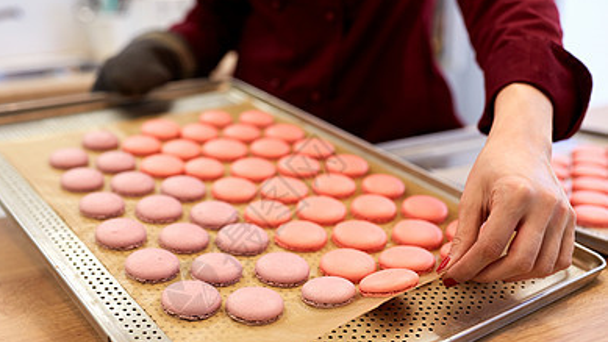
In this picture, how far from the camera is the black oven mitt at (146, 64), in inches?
47.2
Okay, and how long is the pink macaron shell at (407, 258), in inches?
2.0
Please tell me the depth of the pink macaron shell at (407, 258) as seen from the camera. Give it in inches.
34.8
